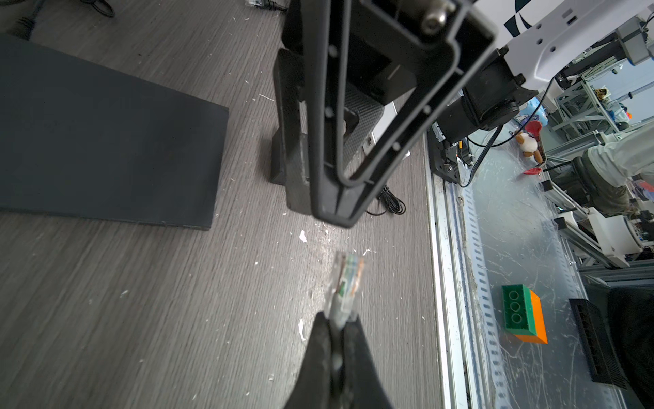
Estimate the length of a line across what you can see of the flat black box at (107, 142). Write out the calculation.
True size ≈ 10.2 cm
Opposite edges: (100, 219), (115, 70)
Apparent size = √((115 - 100)² + (219 - 70)²) = 150 px
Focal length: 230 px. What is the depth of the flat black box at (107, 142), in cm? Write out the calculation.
Depth = focal length · true size / apparent size = 230 · 10.2 / 150 = 15.6 cm
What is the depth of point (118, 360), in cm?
13.6
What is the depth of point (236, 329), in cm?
17.2
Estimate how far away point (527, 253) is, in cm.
47.5
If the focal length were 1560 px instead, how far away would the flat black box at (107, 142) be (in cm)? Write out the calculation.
Depth = focal length · true size / apparent size = 1560 · 10.2 / 150 = 106.1 cm
